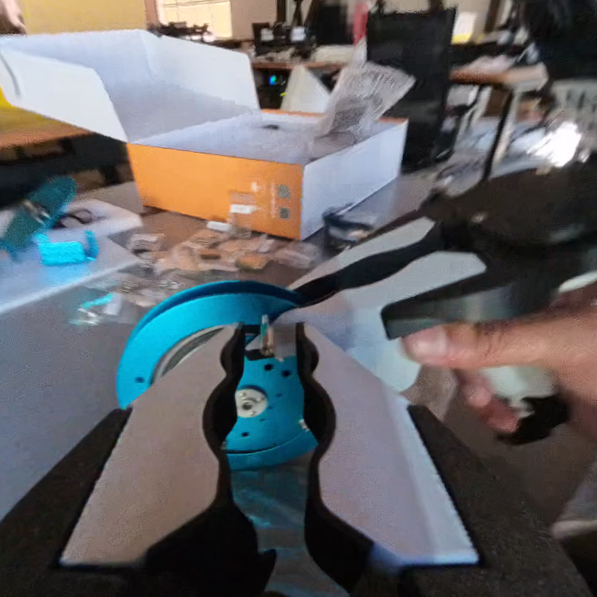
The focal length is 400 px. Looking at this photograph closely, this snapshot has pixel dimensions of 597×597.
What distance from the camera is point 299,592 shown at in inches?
6.75

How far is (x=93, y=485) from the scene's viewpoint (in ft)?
0.220

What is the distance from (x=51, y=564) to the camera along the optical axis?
5.3 centimetres

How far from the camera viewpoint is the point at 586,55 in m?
0.149

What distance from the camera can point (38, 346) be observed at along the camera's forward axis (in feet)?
1.074

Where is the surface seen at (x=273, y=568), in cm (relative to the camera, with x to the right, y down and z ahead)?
(-1.3, 13.6, 18.0)

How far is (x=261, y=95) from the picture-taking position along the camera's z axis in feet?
14.088

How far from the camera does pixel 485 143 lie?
424.6 cm

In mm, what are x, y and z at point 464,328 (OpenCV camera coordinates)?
(65, 14, 164)

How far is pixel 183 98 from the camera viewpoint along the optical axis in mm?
840

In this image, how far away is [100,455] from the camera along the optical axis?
0.244 feet

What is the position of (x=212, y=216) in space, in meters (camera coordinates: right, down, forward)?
(-0.122, -0.104, 0.574)

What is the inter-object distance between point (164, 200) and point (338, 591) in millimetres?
561
